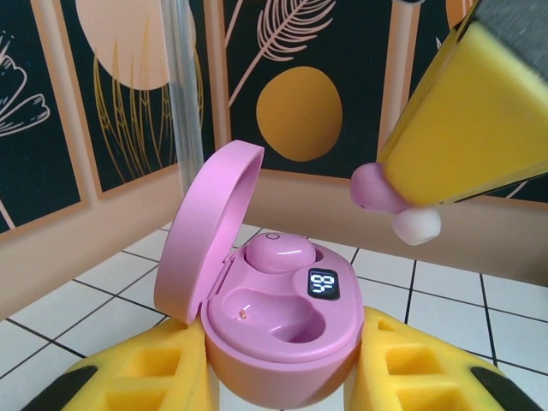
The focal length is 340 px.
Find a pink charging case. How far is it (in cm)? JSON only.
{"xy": [278, 303], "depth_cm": 8.6}
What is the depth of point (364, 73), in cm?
58.0
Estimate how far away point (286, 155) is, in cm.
69.5
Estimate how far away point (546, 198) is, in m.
0.53
